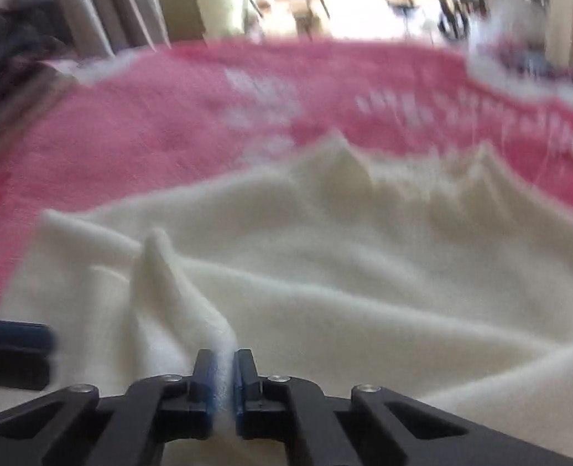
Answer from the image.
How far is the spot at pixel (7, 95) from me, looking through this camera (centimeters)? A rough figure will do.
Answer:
38 cm.
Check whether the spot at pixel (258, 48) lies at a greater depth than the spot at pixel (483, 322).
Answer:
Yes.
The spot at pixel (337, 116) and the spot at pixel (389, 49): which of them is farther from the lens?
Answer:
The spot at pixel (389, 49).
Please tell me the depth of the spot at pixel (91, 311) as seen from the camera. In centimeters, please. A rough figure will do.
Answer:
20 cm.
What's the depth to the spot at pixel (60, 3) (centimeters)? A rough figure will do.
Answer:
110 cm.
